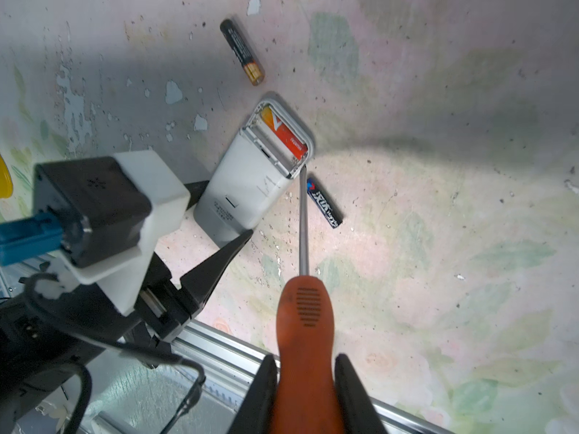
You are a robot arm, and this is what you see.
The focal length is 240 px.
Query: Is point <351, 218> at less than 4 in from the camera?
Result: No
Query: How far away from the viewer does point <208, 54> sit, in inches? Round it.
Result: Approximately 8 in.
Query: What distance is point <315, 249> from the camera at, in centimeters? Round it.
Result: It's about 22 cm away.
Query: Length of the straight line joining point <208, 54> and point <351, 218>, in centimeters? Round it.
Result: About 17 cm.
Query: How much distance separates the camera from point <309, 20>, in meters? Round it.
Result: 0.17 m, roughly.
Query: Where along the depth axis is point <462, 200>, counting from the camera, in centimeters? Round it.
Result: Approximately 16 cm.
